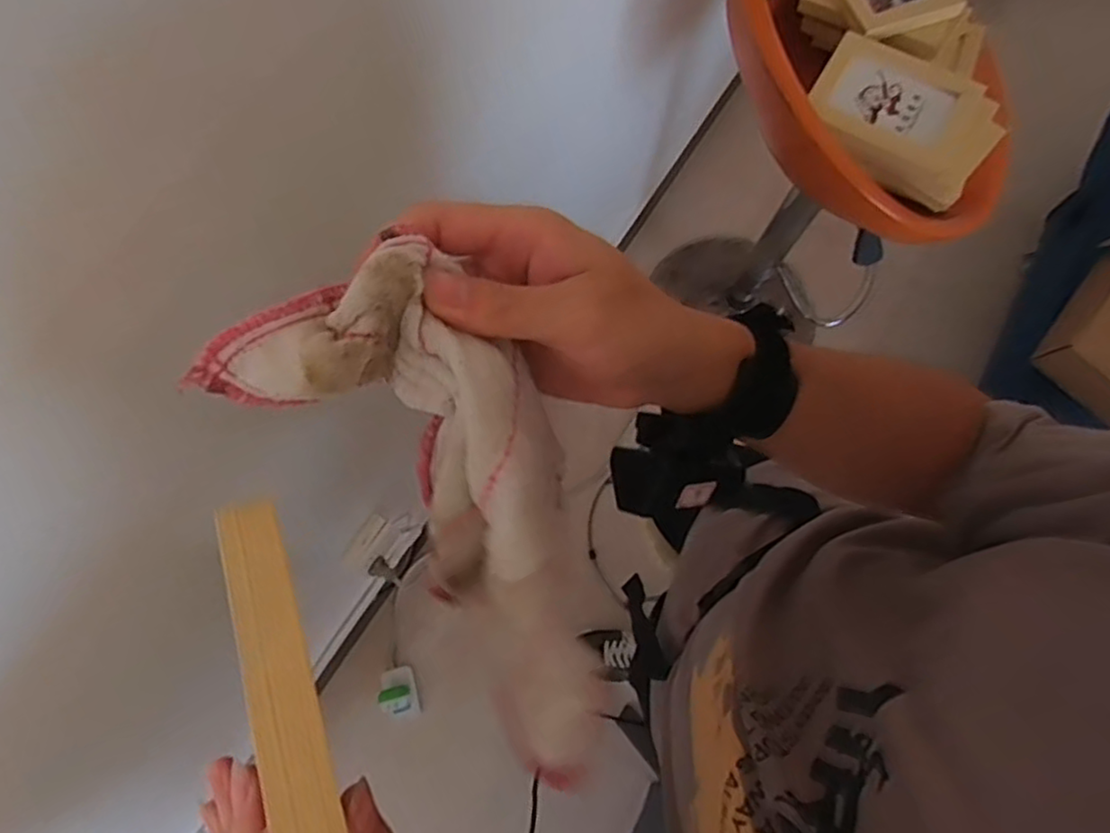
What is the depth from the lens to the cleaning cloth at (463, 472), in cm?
24.9
